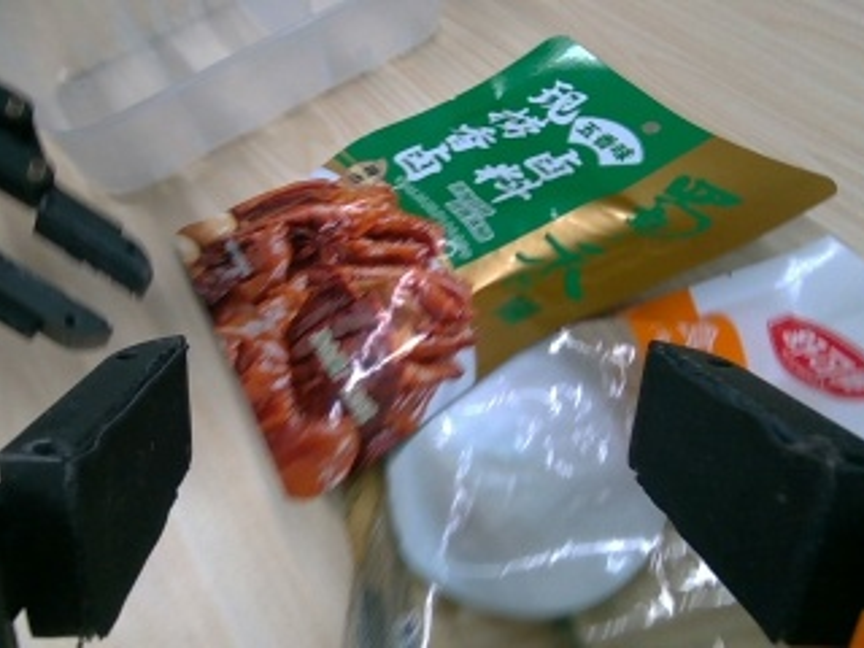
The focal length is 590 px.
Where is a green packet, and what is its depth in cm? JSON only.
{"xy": [511, 209], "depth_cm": 24.6}
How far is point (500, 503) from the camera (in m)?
0.17
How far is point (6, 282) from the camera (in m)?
0.17
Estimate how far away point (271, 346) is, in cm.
23.3
